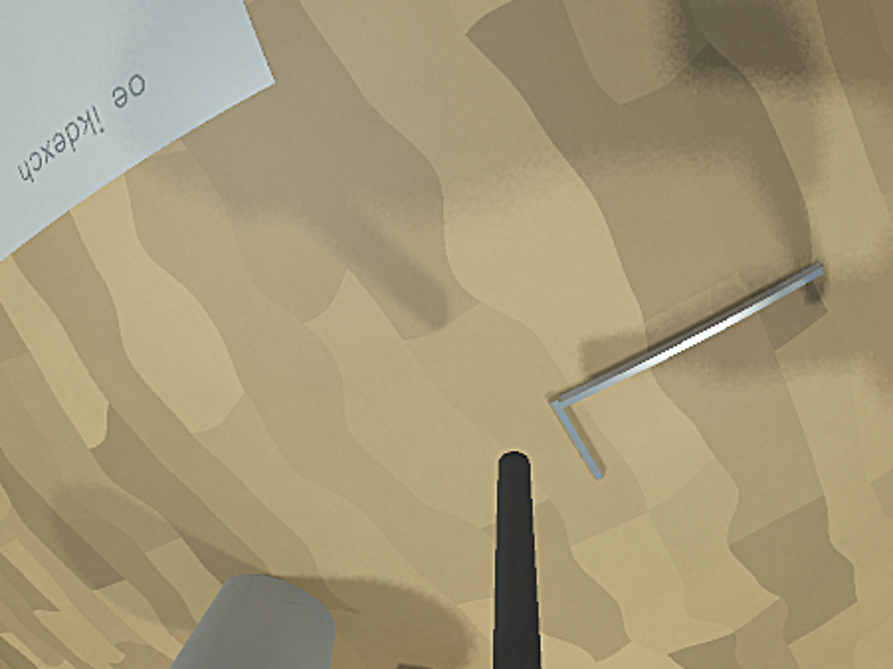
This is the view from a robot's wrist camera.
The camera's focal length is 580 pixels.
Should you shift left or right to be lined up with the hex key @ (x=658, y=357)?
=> left
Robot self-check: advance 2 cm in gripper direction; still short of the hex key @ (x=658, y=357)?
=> Yes
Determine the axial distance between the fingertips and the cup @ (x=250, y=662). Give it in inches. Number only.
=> 0.3
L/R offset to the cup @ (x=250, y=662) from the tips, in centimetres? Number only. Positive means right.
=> -13.5
